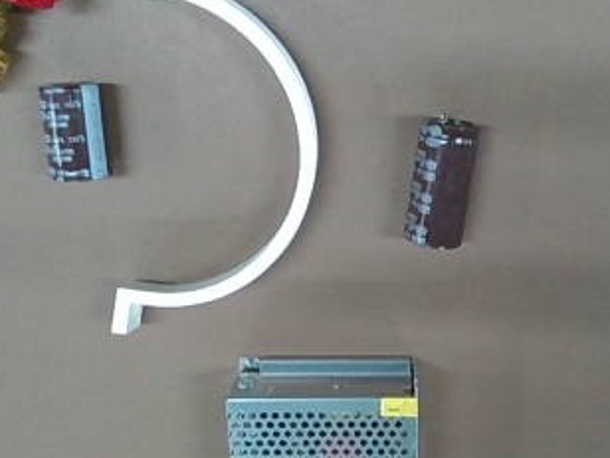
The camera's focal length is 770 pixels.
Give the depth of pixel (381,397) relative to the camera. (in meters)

0.387 m

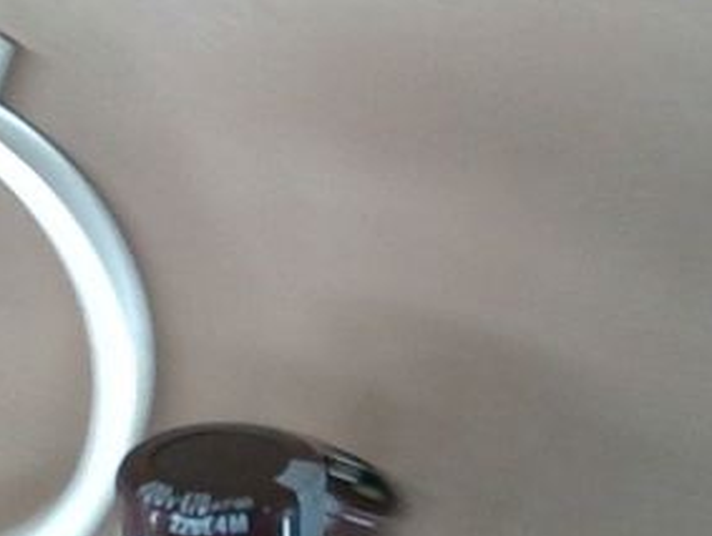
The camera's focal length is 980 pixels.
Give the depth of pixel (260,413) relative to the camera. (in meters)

0.291 m

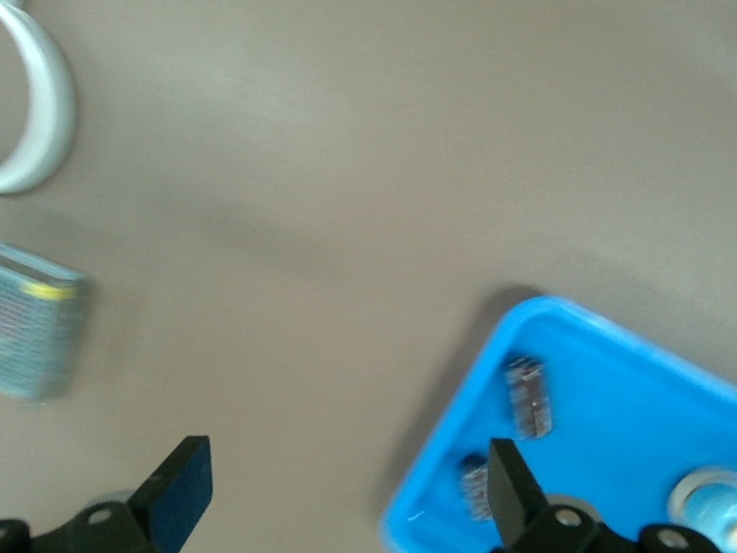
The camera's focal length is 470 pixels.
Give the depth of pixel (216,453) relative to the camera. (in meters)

0.449 m

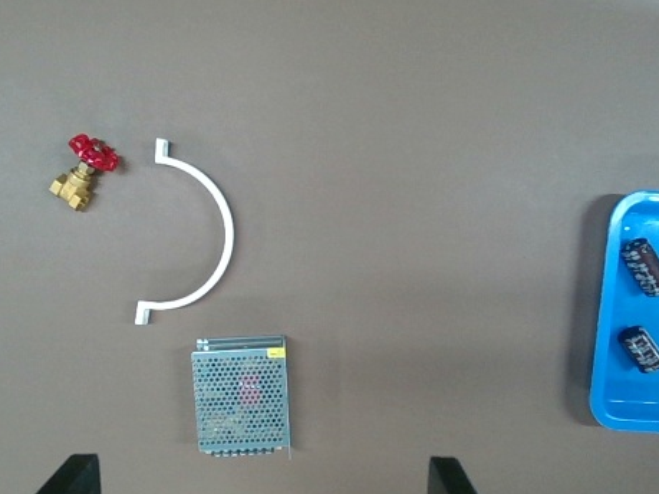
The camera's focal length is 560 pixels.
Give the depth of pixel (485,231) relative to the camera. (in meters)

0.631 m

